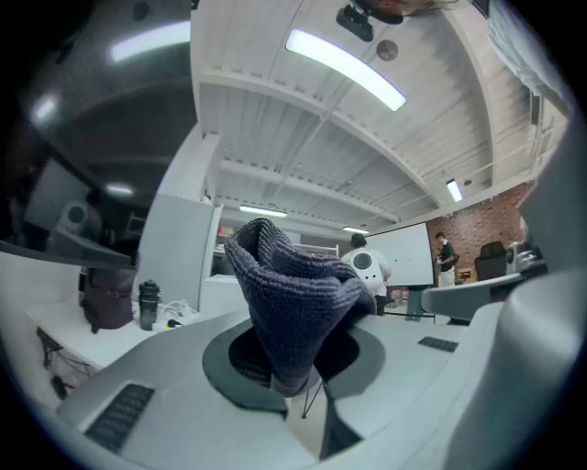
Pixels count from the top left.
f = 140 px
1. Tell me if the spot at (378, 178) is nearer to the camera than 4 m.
Yes
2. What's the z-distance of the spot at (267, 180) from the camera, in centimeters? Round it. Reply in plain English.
Looking through the camera, the spot at (267, 180) is about 257 cm away.
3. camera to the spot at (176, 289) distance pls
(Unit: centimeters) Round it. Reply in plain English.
The spot at (176, 289) has a depth from the camera of 72 cm.
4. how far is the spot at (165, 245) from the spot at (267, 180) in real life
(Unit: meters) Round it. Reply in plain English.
The distance from the spot at (267, 180) to the spot at (165, 245) is 2.18 m.
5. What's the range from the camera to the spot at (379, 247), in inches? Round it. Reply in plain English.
Looking through the camera, the spot at (379, 247) is about 86 in away.
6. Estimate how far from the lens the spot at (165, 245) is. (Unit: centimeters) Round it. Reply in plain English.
The spot at (165, 245) sits 74 cm from the camera.
